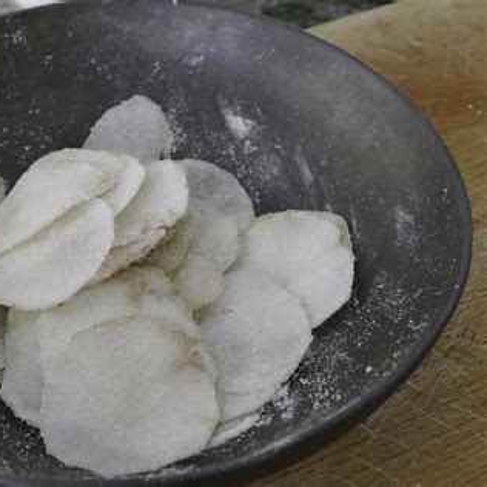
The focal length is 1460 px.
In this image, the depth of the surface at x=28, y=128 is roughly 612 millimetres.
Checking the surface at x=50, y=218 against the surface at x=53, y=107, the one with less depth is the surface at x=50, y=218.
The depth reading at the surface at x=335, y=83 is 580 millimetres.
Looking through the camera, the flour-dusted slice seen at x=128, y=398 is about 467 millimetres away.
